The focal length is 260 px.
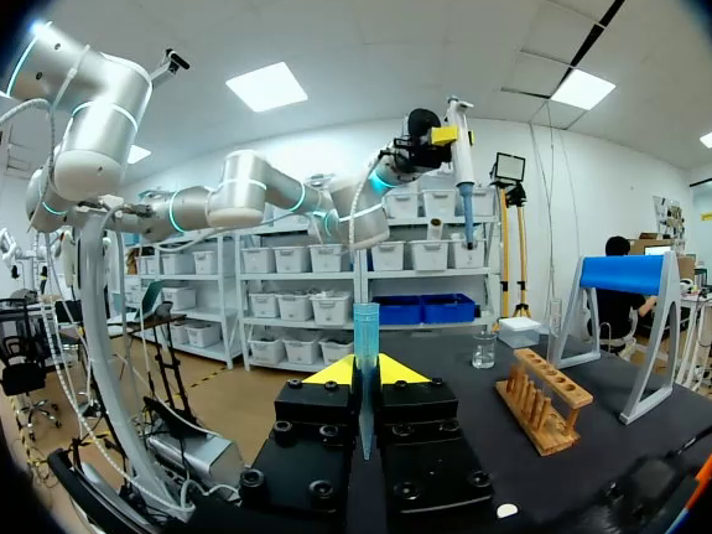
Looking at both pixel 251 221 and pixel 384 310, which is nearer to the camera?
pixel 251 221

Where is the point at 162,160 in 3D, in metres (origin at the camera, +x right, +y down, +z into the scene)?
(-2.971, -1.590, 2.930)

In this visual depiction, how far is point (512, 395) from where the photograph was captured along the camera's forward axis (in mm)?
378

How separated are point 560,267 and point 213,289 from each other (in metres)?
4.094

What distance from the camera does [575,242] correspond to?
2.184 m

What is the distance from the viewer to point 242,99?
79.36 inches

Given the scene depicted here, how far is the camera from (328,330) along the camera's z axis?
2.519 metres

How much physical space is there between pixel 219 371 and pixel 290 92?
2.763 metres

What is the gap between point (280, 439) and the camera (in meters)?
0.070

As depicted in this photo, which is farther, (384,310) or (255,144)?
(255,144)

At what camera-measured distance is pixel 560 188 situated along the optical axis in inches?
87.24

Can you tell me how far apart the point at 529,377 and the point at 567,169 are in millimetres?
3076

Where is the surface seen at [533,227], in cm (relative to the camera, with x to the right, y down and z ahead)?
(186.3, -41.3, 228.0)

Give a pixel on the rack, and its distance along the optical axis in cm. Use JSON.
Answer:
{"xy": [544, 400], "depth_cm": 26.1}

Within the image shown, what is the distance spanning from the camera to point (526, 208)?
2294 mm

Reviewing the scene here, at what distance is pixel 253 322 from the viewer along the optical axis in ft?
7.625

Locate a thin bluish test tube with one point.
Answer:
(367,332)

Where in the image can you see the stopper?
[503,509]

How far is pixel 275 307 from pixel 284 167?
1.588 meters
